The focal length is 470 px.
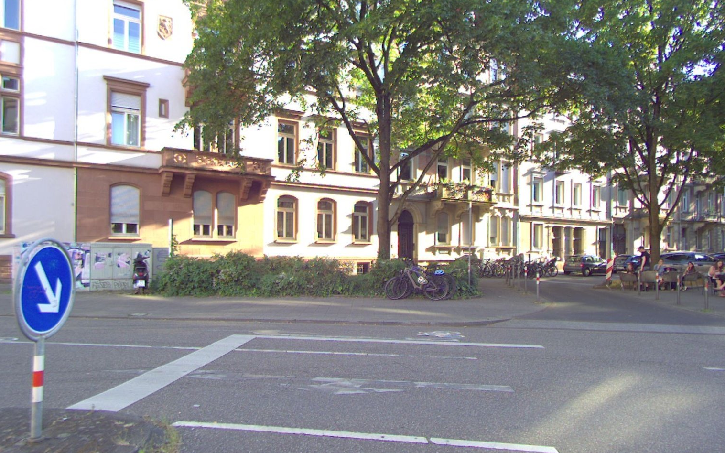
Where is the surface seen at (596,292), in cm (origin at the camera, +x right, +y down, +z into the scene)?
(838, 230, 1749)

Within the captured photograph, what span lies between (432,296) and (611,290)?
8.55m

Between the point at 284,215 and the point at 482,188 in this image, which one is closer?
the point at 284,215

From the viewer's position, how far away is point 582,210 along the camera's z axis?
4015 cm

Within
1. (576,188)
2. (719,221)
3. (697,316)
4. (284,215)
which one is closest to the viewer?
(697,316)

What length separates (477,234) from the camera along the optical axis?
32865 millimetres

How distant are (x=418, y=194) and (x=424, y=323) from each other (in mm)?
19835

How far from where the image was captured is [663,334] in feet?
31.1

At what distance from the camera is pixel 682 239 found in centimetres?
5014

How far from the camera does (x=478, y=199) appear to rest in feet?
103

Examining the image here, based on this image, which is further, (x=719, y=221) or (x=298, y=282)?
(x=719, y=221)

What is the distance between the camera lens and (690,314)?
39.8 ft

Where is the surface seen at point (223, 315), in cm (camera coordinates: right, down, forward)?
(-323, 198, 1067)

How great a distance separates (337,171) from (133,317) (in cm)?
1741

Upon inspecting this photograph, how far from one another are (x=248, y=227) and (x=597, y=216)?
30917mm

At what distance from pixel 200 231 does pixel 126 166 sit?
4.28 m

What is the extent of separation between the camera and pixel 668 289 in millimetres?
18776

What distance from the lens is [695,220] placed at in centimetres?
5008

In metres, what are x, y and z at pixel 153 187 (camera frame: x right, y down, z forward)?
(-9.46, -1.70, 20.73)

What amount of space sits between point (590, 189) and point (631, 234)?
660cm

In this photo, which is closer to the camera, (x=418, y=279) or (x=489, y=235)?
(x=418, y=279)

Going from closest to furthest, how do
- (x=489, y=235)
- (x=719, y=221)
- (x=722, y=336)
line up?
1. (x=722, y=336)
2. (x=489, y=235)
3. (x=719, y=221)

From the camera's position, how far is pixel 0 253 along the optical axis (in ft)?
57.3
